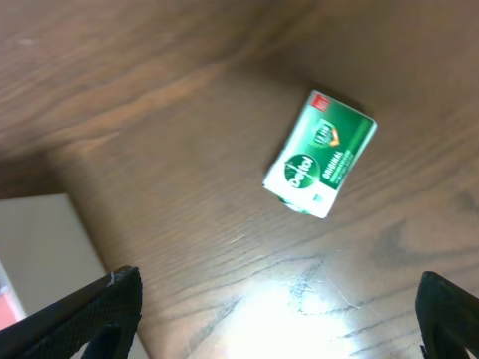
What's the spacing between the jaw tips and the green packet? 17.4 centimetres
